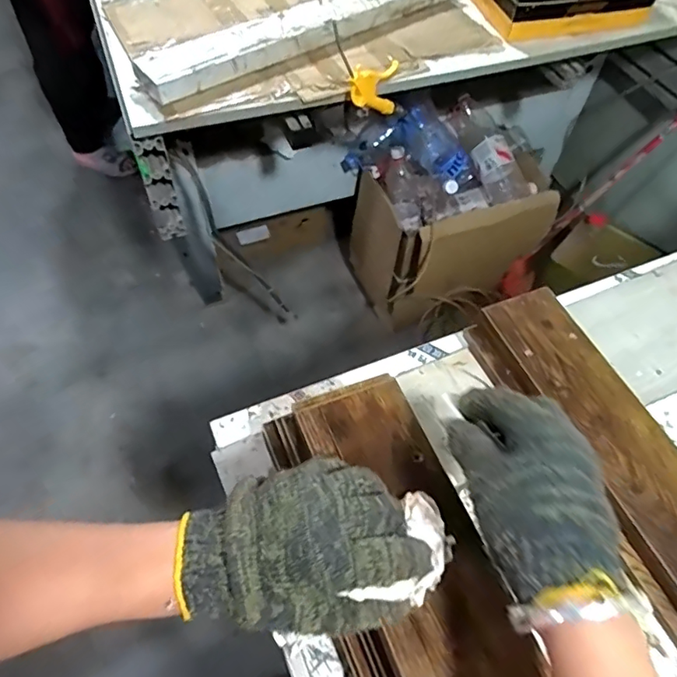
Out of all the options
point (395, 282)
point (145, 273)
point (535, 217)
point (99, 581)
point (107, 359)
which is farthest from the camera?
point (145, 273)

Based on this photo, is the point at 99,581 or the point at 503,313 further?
the point at 503,313

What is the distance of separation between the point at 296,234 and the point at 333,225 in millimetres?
131

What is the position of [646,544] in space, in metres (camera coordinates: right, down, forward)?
(0.262, 0.175, 0.449)

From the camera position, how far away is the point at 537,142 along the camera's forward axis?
68.25 inches

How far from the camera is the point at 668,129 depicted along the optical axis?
1.312m

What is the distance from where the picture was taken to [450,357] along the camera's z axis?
0.587m

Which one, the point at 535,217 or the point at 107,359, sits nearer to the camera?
the point at 535,217

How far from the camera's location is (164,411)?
5.042 feet

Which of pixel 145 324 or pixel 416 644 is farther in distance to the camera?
pixel 145 324

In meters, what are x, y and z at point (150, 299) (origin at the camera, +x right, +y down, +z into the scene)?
(-0.648, -0.133, 1.822)

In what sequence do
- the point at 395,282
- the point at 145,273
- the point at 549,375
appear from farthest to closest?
the point at 145,273
the point at 395,282
the point at 549,375

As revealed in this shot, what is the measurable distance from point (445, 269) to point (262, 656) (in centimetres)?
104.3

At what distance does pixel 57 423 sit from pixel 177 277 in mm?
598

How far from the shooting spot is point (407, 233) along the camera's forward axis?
133.2 centimetres

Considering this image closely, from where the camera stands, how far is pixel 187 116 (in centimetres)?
85.0

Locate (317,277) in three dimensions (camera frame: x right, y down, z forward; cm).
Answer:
(-7.3, -20.8, 179.7)

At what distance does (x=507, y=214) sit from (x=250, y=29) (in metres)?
0.760

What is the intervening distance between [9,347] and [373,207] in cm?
125.7

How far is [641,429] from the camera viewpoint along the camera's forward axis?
1.624 ft

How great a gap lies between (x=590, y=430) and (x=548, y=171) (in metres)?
1.540

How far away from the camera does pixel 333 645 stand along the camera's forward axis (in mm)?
420

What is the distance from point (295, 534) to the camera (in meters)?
0.296
